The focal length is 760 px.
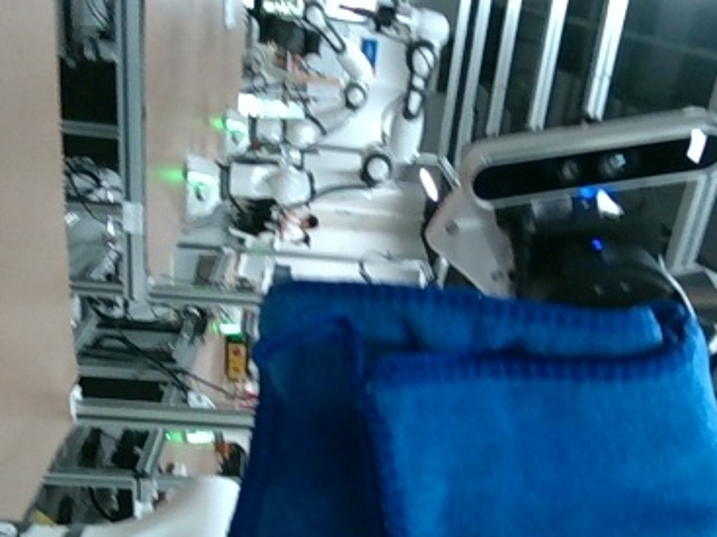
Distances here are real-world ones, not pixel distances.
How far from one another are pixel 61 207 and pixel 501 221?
119.7 centimetres

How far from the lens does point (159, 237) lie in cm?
220.5

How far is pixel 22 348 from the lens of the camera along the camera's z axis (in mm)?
1204

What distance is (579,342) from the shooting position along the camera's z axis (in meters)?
0.20

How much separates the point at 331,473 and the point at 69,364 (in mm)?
1378

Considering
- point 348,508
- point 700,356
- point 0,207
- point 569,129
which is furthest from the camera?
point 0,207

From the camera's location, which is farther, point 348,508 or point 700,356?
point 700,356

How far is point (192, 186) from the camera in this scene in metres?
2.59

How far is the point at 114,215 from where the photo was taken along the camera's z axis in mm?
2221

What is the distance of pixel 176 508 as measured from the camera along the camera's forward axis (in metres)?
0.86

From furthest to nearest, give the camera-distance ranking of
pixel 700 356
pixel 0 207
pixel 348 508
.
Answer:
pixel 0 207 → pixel 700 356 → pixel 348 508

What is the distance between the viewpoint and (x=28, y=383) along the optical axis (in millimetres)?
1238

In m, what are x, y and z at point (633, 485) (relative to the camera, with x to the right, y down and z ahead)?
(0.073, 0.058, 0.193)

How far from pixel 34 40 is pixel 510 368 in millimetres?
1204

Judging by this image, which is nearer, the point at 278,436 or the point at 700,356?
the point at 278,436

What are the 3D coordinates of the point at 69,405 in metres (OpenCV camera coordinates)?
(-0.552, 0.263, 1.457)

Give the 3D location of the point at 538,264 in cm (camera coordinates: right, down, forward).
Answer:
(7.6, -0.1, 32.0)

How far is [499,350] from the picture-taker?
19.0cm

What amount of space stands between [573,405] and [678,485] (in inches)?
1.55

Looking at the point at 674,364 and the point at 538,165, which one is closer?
the point at 674,364

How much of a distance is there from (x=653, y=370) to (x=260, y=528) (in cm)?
11.1

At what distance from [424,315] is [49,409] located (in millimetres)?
1304

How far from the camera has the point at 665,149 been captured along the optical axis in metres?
0.30
